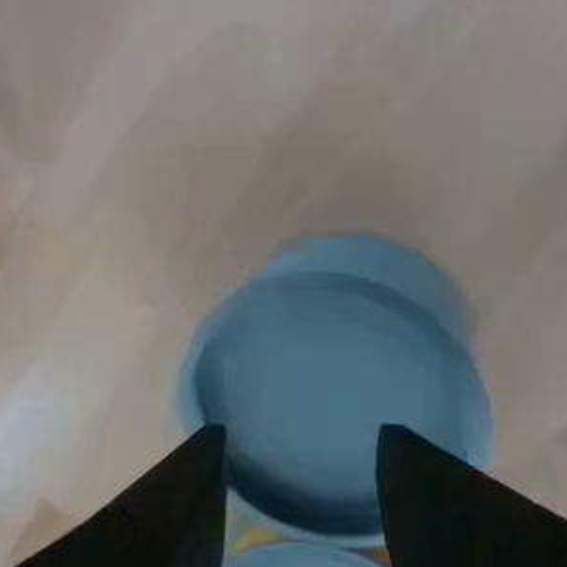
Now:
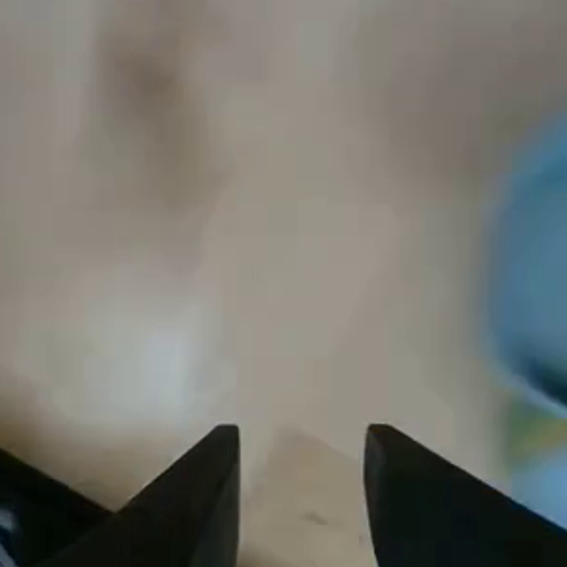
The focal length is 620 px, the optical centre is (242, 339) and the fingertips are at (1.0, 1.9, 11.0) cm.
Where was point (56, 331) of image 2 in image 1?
out of view
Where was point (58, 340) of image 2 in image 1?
out of view
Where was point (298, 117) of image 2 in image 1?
[75, 202]
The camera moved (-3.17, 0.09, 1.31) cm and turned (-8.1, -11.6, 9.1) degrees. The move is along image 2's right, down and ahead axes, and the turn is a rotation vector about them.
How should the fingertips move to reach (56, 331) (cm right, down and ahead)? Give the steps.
Same point in image 1: out of view, so can't triangulate
Depth ≈ 22.2 cm
Right of the camera = (x - centre x) · depth / focal length = (56 - 242) · 22.2 / 620 = -6.7 cm
Down from the camera = (y - centre y) · depth / focal length = (331 - 339) · 22.2 / 620 = -0.3 cm
From the fingertips = (right, down, depth) - fingertips = (-6.7, -0.3, 22.2) - (1.0, 1.9, 11.0) = (-7.7, -2.2, 11.2) cm
If I closed now, would that point be between the fingertips? no
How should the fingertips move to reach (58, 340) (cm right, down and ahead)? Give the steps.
Same point in image 1: out of view, so can't triangulate
Depth ≈ 22.4 cm
Right of the camera = (x - centre x) · depth / focal length = (58 - 242) · 22.4 / 620 = -6.6 cm
Down from the camera = (y - centre y) · depth / focal length = (340 - 339) · 22.4 / 620 = 0.0 cm
From the fingertips = (right, down, depth) - fingertips = (-6.6, 0.0, 22.4) - (1.0, 1.9, 11.0) = (-7.6, -1.9, 11.4) cm
If I closed now, would that point be between the fingertips? no
